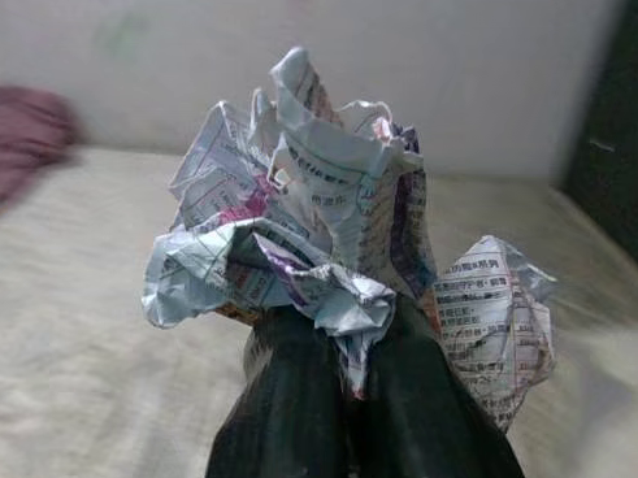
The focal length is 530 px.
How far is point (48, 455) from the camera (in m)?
0.56
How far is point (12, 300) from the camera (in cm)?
79.0
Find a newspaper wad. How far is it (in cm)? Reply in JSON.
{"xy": [300, 191], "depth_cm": 8.4}
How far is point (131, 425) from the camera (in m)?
0.60
